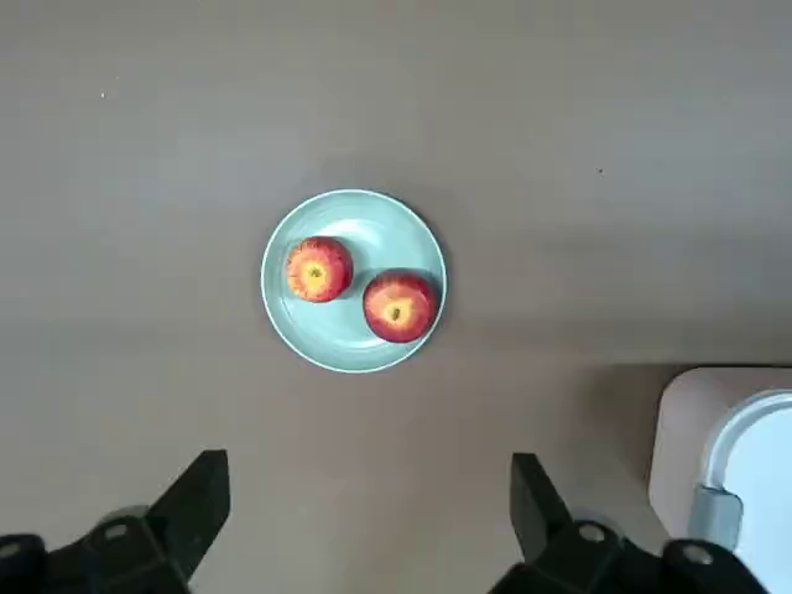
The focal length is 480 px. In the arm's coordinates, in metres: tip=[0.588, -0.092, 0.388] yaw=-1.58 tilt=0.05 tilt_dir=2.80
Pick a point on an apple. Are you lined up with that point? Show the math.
Apple: at (319, 260)
Where the gripper would land: (400, 298)
Gap right in the image ≈ -0.079 m
Gap up in the image ≈ 0.036 m
Image right, in the arm's axes = (cos(yaw), sin(yaw)) = (cos(-1.58), sin(-1.58)) = (-0.009, -1.000)
Image up, in the arm's axes = (-sin(yaw), cos(yaw)) = (1.000, -0.009)
Move = gap right * image right + gap up * image up = -0.079 * (-0.009, -1.000) + 0.036 * (1.000, -0.009) = (0.037, 0.079) m
Goal = tip + move = (0.588, -0.092) + (0.037, 0.079) = (0.625, -0.013) m
Distance to move = sqrt(0.037^2 + 0.079^2) = 0.087 m
Lined up (within 0.02 m)? 0.087 >= 0.02, so no
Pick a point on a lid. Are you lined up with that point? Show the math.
Lid: at (746, 464)
Where the gripper would land: (400, 298)
Gap right in the image ≈ 0.291 m
Gap up in the image ≈ -0.126 m
Image right, in the arm's axes = (cos(yaw), sin(yaw)) = (cos(-1.58), sin(-1.58)) = (-0.009, -1.000)
Image up, in the arm's axes = (-sin(yaw), cos(yaw)) = (1.000, -0.009)
Move = gap right * image right + gap up * image up = 0.291 * (-0.009, -1.000) + (-0.126) * (1.000, -0.009) = (-0.129, -0.290) m
Goal = tip + move = (0.588, -0.092) + (-0.129, -0.290) = (0.459, -0.382) m
Distance to move = sqrt((-0.129)^2 + (-0.290)^2) = 0.317 m
Lined up (within 0.02 m)? 0.317 >= 0.02, so no
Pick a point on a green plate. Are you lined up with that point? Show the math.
Green plate: at (384, 235)
Where the gripper would land: (400, 298)
Gap right in the image ≈ -0.020 m
Gap up in the image ≈ 0.058 m
Image right, in the arm's axes = (cos(yaw), sin(yaw)) = (cos(-1.58), sin(-1.58)) = (-0.009, -1.000)
Image up, in the arm's axes = (-sin(yaw), cos(yaw)) = (1.000, -0.009)
Move = gap right * image right + gap up * image up = -0.020 * (-0.009, -1.000) + 0.058 * (1.000, -0.009) = (0.058, 0.019) m
Goal = tip + move = (0.588, -0.092) + (0.058, 0.019) = (0.646, -0.073) m
Distance to move = sqrt(0.058^2 + 0.019^2) = 0.061 m
Lined up (within 0.02 m)? 0.061 >= 0.02, so no
